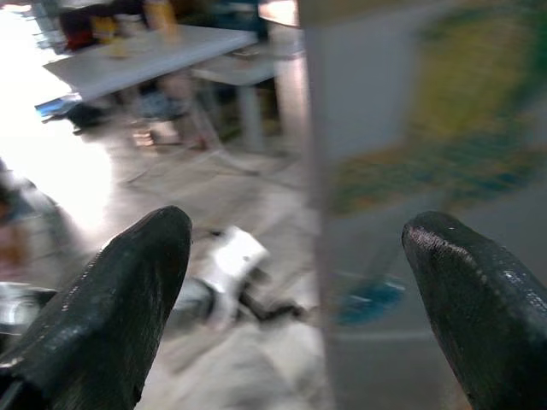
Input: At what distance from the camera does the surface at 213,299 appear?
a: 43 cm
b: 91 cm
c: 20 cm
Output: a
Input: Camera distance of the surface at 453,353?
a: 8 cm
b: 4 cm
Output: a
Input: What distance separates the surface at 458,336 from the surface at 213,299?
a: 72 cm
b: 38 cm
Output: b
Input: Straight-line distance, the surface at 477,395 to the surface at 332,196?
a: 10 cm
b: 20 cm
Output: b
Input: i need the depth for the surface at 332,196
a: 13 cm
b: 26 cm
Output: b
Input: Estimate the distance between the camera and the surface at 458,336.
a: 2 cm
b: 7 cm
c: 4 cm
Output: b
